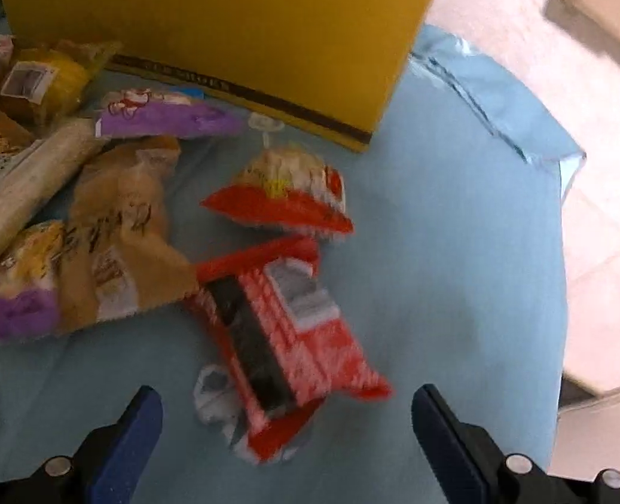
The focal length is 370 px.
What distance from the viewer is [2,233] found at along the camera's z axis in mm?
119

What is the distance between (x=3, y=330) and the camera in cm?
10.4

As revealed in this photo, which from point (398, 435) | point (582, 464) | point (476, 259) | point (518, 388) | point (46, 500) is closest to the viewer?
point (46, 500)

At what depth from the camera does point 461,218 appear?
205 millimetres

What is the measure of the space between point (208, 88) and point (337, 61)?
8.7cm

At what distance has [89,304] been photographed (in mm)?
123

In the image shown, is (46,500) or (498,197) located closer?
(46,500)

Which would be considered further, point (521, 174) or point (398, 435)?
point (521, 174)

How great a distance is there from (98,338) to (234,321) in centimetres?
6.1

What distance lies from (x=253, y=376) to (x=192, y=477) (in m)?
0.049

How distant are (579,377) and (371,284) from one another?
92.9 centimetres

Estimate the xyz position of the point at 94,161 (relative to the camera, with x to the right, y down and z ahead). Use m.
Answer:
(-0.110, -0.050, 0.163)

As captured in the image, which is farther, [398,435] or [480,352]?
[480,352]

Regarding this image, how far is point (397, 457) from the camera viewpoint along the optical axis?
0.130m

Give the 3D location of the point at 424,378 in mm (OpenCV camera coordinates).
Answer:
(51, 55, 150)

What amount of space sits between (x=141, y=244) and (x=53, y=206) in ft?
0.258

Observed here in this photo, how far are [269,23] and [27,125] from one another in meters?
0.150

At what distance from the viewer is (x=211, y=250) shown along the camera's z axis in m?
0.162

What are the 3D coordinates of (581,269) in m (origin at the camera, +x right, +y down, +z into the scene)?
(0.454, 0.015, 0.494)

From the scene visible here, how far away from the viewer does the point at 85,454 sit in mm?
66

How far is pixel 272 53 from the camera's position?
0.177 meters

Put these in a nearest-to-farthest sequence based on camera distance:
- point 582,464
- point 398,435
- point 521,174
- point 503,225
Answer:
point 398,435, point 503,225, point 521,174, point 582,464

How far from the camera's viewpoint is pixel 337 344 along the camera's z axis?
12.6cm
